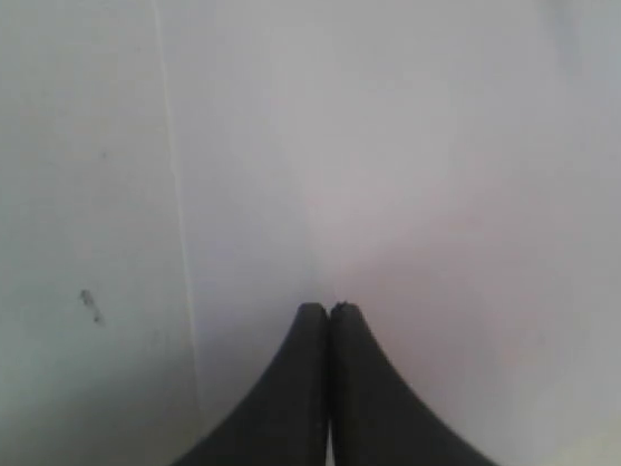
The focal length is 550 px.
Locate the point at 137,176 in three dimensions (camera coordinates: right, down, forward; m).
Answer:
(-0.036, -0.012, 0.116)

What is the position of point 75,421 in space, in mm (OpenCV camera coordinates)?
(-43, 34, 104)

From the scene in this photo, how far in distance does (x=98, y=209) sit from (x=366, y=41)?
0.09 metres

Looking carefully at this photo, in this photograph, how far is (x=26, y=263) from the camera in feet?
0.34

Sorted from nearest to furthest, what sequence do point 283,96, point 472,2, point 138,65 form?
1. point 138,65
2. point 283,96
3. point 472,2

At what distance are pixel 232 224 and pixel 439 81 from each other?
8.9 cm

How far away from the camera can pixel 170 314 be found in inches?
4.58

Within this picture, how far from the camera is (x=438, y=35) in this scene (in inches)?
6.97

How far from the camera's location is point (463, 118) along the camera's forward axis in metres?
0.18

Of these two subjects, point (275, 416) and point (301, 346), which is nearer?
point (275, 416)

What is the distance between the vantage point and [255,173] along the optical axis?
13.2 cm

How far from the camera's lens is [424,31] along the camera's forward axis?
0.17 metres

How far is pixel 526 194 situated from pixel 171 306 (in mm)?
133

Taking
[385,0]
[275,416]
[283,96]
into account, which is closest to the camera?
[275,416]

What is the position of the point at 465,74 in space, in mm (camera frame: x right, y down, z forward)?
(52, -54, 182)

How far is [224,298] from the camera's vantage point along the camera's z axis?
0.405 ft

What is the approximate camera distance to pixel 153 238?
0.12m

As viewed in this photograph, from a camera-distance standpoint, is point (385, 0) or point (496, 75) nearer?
point (385, 0)

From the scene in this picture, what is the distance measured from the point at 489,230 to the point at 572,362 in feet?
0.19

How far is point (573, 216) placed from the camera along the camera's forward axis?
0.21 meters

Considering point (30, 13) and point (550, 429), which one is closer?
point (30, 13)

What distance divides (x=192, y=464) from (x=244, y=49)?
100 millimetres

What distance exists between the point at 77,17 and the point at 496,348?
0.479 feet
